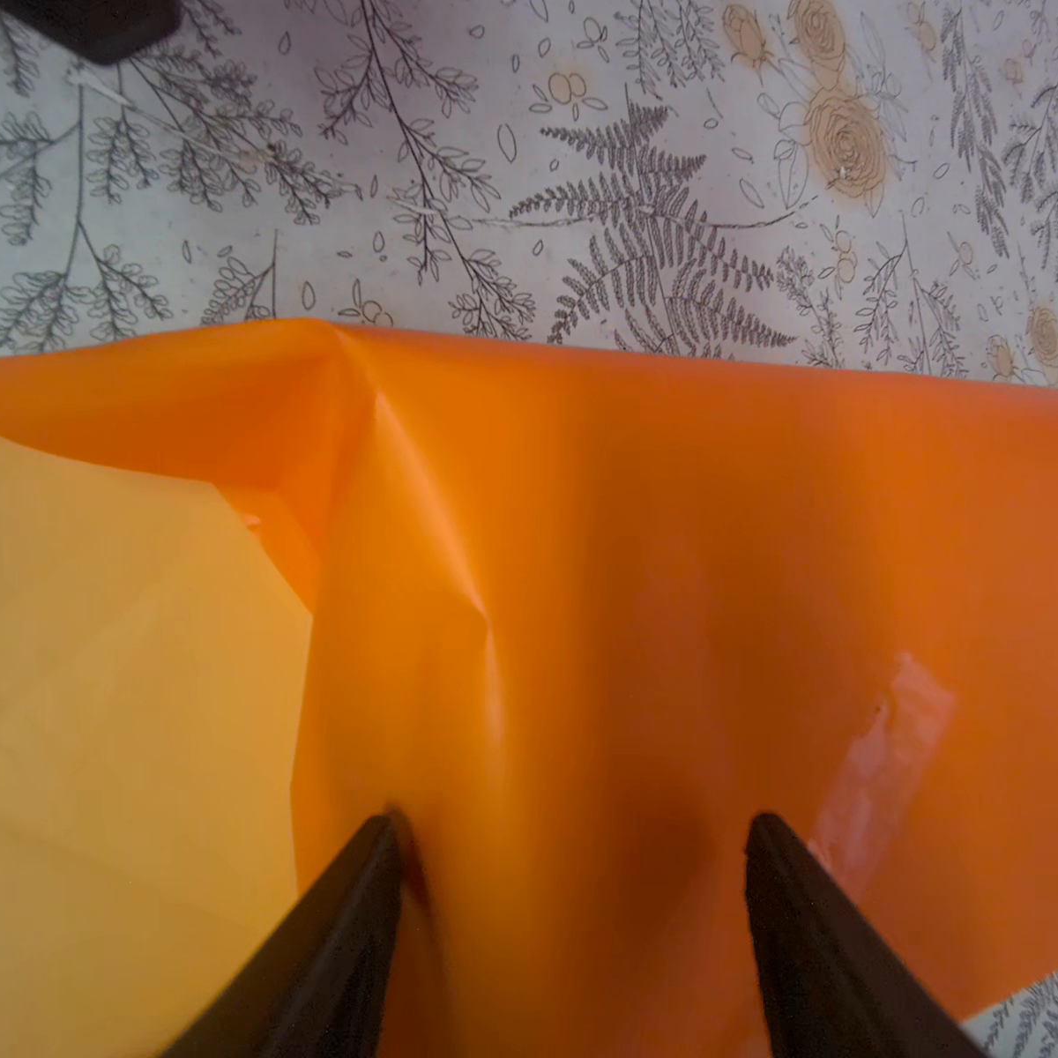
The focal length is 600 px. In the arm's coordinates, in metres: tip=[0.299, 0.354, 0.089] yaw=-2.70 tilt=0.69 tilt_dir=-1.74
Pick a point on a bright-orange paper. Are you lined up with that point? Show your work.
Bright-orange paper: pixel (681, 597)
Where the gripper would land, going straight down: (567, 854)
Offset right in the image ≈ 0.018 m
Offset up in the image ≈ 0.038 m
Image right, in the arm's axes = (cos(yaw), sin(yaw)) = (cos(-2.70), sin(-2.70)) = (-0.904, -0.427)
Image up, in the arm's axes = (-sin(yaw), cos(yaw)) = (0.427, -0.904)
Move = offset right × image right + offset up × image up = 0.018 × (-0.904, -0.427) + 0.038 × (0.427, -0.904) = (0.000, -0.042) m
Goal = tip + move = (0.299, 0.354) + (0.000, -0.042) = (0.299, 0.312) m
Distance to move = √(0.000² + (-0.042)²) = 0.042 m
Lined up (within 0.02 m)? 0.042 ≥ 0.02, so no
